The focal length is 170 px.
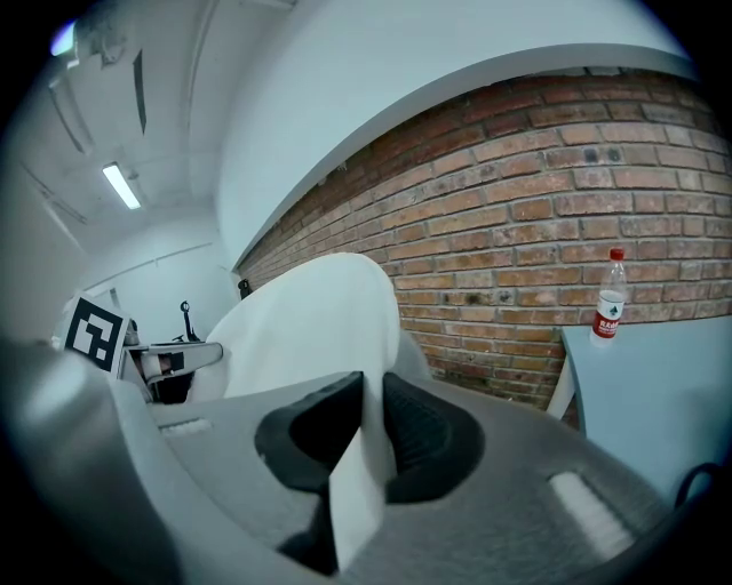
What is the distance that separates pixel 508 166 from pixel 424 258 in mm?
368

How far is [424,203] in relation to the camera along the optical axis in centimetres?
49.7

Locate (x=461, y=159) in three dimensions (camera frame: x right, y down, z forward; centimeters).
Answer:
(25.5, -36.0, 37.9)

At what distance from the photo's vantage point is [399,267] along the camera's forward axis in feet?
2.108

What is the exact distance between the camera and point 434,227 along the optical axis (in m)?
0.508

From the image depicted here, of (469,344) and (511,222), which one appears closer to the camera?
(511,222)

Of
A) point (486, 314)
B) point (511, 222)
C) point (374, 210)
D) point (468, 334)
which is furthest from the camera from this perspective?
point (374, 210)

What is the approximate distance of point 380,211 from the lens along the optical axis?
0.610 metres

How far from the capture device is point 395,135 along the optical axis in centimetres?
45.9

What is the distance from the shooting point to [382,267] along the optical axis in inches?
27.29

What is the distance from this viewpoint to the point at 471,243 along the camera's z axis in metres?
0.451

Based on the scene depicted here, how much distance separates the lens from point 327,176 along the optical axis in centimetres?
70.9

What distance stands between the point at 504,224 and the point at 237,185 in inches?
78.12

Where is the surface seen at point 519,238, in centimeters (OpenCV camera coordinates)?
(39.5, -13.3, 36.0)

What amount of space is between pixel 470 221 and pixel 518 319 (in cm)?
32.7

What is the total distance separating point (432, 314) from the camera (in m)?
0.615

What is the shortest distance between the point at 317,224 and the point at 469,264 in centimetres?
75.6

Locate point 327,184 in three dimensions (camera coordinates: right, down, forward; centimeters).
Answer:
(-19.6, -49.0, 72.7)

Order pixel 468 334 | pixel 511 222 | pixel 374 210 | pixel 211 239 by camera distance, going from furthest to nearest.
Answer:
pixel 211 239 > pixel 374 210 > pixel 468 334 > pixel 511 222

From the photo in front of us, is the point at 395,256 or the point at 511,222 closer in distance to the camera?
the point at 511,222

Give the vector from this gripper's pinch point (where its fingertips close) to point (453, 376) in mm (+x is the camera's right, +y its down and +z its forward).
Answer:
(359, 316, 530)

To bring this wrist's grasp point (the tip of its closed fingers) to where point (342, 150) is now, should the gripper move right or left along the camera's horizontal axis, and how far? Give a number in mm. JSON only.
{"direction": "left", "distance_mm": 85}

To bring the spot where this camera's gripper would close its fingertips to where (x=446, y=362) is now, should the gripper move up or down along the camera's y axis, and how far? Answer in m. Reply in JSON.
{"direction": "down", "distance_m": 0.250}

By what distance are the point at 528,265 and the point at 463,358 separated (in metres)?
0.397

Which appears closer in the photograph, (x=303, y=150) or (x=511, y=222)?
(x=511, y=222)

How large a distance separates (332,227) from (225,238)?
2818mm

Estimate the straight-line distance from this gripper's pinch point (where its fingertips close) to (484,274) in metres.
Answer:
0.499
